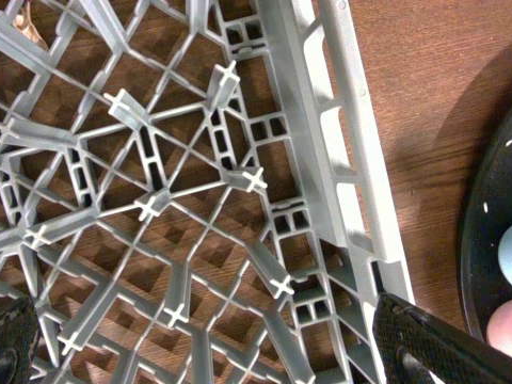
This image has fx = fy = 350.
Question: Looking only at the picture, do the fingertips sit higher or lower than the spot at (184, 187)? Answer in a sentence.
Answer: In the picture, the fingertips appear lower than the spot at (184, 187).

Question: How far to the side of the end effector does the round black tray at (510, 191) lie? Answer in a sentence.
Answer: Measured left/right from the fingertips, the round black tray sits 23.2 cm right.

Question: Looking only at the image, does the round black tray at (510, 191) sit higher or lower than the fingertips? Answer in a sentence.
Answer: In the image, the round black tray at (510, 191) appears higher than the fingertips.

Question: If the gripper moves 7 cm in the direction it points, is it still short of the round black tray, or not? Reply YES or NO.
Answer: YES

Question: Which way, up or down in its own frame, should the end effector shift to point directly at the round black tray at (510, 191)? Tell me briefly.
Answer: Move the gripper down.

